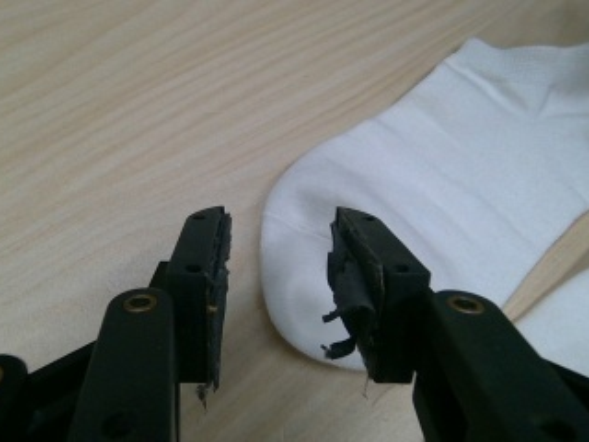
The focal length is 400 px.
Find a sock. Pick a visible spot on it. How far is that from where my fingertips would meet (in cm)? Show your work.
Where the fingertips would meet: at (280, 247), depth ≈ 11.4 cm
Sock: at (497, 151), depth ≈ 16.6 cm
Forward = object depth - fingertip depth = 16.6 - 11.4 = 5.2 cm
Right of the fingertips ≈ 9.6 cm
Down from the fingertips ≈ -3.7 cm
Straight-line distance = √(forward² + right² + down²) = √(5.2² + 9.6² + (-3.7)²) = 11.5 cm
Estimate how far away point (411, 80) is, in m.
0.181
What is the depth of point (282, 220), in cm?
14.2
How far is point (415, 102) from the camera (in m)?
0.175
